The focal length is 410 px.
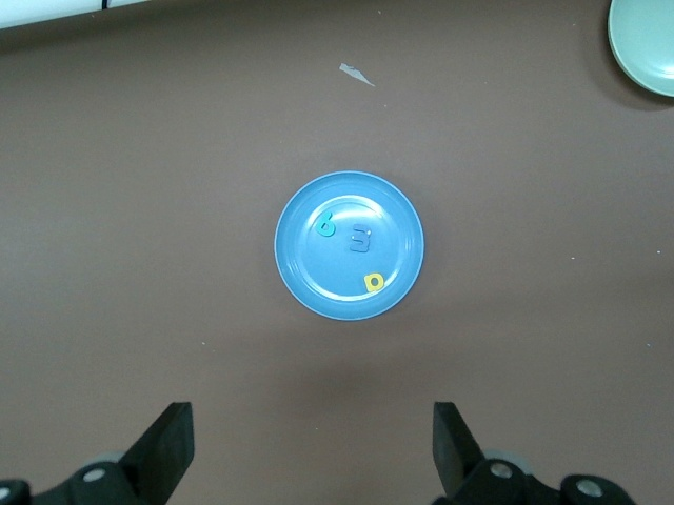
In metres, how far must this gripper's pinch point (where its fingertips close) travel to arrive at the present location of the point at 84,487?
0.08

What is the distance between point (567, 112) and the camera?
543 millimetres

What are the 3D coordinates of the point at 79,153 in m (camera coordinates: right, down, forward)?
(-0.367, -0.147, 0.570)

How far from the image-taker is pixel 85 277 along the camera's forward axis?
0.58 meters

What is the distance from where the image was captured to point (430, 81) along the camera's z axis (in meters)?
0.55

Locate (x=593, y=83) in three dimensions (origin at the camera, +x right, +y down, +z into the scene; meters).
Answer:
(0.338, -0.232, 0.540)

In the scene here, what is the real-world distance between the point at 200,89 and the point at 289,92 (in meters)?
0.12

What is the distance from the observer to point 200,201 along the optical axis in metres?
0.57

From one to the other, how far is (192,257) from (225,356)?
148 mm

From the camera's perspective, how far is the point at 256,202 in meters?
0.56

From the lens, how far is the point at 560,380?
0.56 meters

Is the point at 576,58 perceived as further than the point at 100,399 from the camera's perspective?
No

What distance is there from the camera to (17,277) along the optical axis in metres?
0.58

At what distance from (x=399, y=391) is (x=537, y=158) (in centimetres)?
37.2

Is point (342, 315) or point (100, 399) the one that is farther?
point (100, 399)

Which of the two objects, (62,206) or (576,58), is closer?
(576,58)

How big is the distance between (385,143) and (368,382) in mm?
331

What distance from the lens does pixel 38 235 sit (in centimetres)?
57.8

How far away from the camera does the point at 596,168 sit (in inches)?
21.51

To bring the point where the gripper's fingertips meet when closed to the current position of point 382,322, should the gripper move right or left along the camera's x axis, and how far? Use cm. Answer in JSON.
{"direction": "right", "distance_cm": 6.9}

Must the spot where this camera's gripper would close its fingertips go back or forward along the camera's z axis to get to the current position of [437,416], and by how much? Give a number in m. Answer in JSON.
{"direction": "back", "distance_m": 0.021}

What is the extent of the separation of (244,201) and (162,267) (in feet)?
0.49

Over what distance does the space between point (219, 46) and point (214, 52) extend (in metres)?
0.01

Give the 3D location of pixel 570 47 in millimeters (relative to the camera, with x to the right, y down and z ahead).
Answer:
(306, -279, 538)

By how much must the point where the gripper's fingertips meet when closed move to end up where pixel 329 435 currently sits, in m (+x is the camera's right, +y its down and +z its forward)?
(-0.006, 0.191, 0.413)
